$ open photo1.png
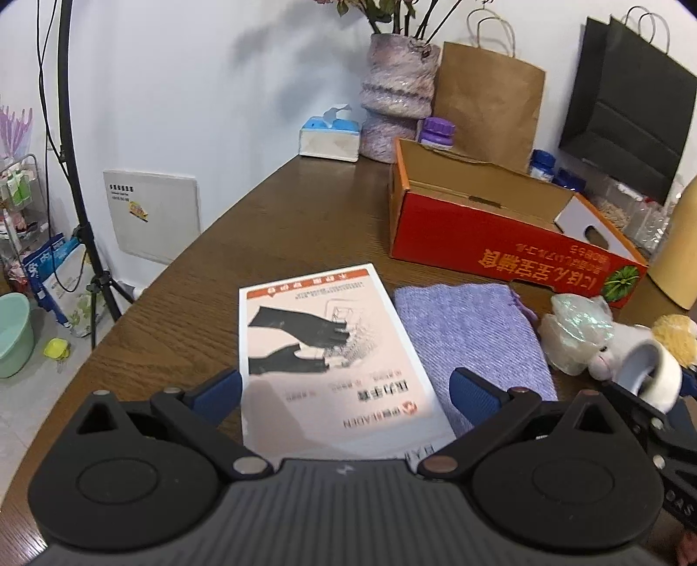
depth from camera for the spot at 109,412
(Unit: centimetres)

6.9 cm.

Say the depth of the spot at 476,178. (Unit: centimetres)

45.3 cm.

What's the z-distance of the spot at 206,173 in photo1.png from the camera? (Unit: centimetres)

76.2 cm.

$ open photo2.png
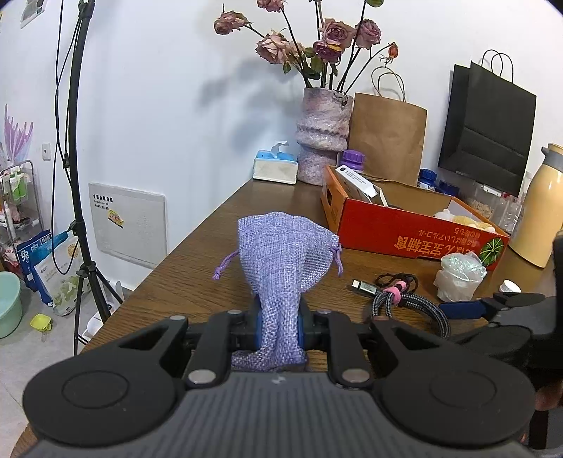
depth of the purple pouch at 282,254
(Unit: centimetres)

15.1 cm.

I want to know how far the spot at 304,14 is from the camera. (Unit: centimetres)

53.9 cm.

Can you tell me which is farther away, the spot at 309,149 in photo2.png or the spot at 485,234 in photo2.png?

The spot at 309,149 in photo2.png.

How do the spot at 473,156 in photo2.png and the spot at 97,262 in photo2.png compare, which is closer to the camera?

The spot at 473,156 in photo2.png.

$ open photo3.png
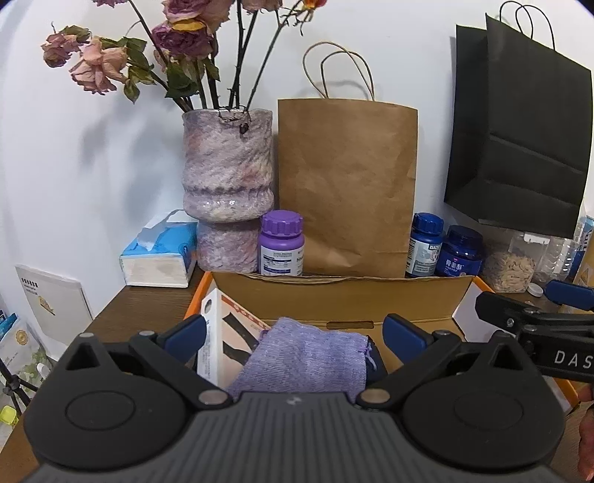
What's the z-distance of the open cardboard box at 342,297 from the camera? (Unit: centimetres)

30.3 cm.

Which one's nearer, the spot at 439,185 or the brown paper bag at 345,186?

The brown paper bag at 345,186.

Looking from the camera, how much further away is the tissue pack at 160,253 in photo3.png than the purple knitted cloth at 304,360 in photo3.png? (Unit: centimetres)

13.1 cm.

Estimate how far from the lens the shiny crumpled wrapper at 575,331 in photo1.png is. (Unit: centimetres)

19.3 cm.

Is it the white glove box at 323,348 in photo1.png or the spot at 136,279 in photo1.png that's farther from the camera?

The spot at 136,279 in photo1.png.

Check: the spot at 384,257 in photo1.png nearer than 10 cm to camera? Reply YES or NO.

NO.

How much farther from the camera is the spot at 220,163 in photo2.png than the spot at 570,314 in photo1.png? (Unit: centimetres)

57.5 cm.

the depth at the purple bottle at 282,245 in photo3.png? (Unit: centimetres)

35.5 cm.

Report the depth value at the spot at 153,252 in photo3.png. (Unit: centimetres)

34.5 cm.

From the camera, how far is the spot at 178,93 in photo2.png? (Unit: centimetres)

69.7 cm.

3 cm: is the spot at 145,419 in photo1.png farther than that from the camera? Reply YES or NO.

YES.

